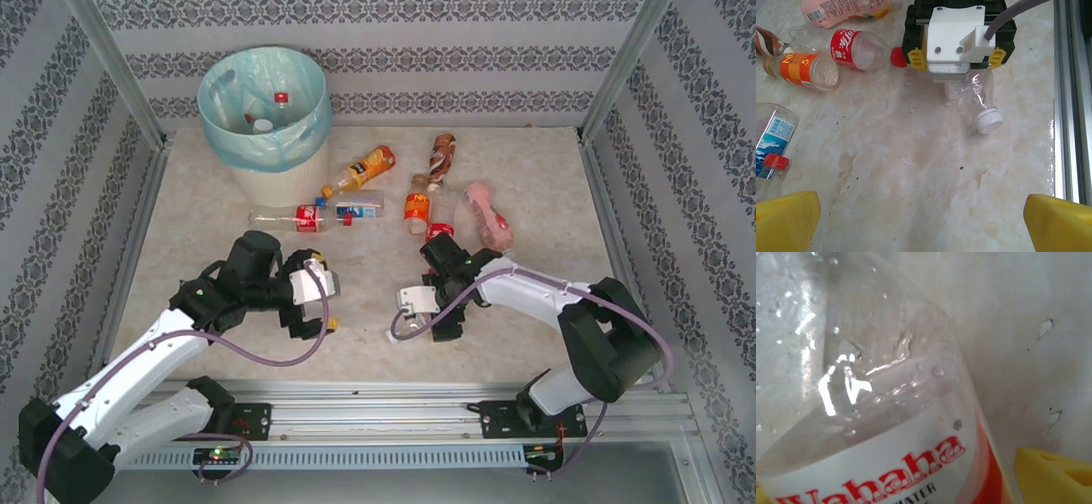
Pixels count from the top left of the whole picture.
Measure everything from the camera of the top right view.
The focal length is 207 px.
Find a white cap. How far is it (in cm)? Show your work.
Location: (988, 120)
Endpoints: (976, 127), (1000, 114)
Apparent span = sqrt((1000 - 976)^2 + (127 - 114)^2) = 27 px
Real span ≈ 3.1 cm
Distance from the camera = focal length * real span / apparent span = 207 * 3.1 / 27 = 23.8 cm
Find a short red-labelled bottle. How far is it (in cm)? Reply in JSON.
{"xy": [861, 50], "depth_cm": 33.7}
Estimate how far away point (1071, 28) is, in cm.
31.5
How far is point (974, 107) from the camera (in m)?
0.297
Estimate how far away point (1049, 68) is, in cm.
29.5
